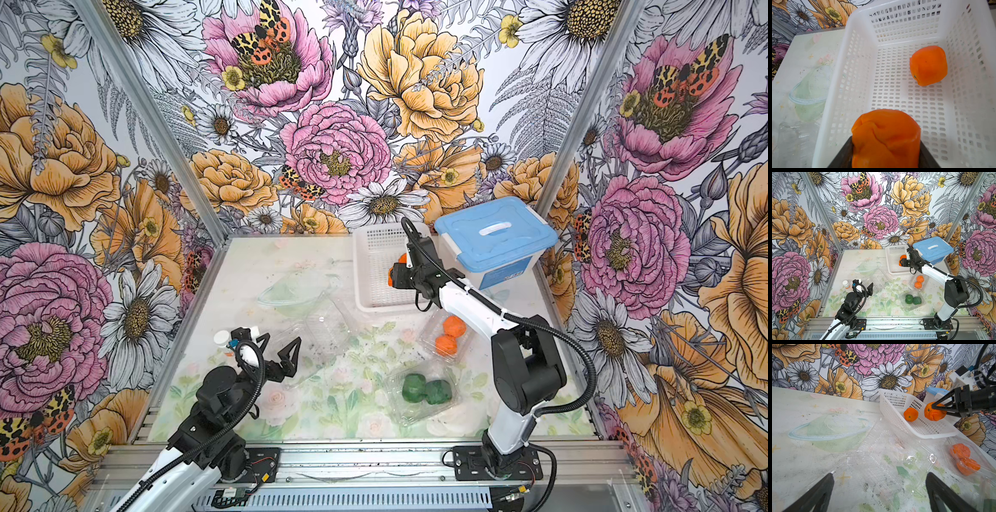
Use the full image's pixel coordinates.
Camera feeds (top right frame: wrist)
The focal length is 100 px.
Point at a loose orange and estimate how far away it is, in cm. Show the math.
Location: (928, 65)
Opposite edges: (923, 48), (934, 83)
Apparent size = sqrt((934 - 923)^2 + (83 - 48)^2) = 37 px
True size ≈ 7.1 cm
Distance from the camera = focal length * true size / apparent size = 100 * 7.1 / 37 = 19.2 cm
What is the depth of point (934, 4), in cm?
21.4
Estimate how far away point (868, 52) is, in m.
0.288
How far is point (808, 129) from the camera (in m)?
0.318
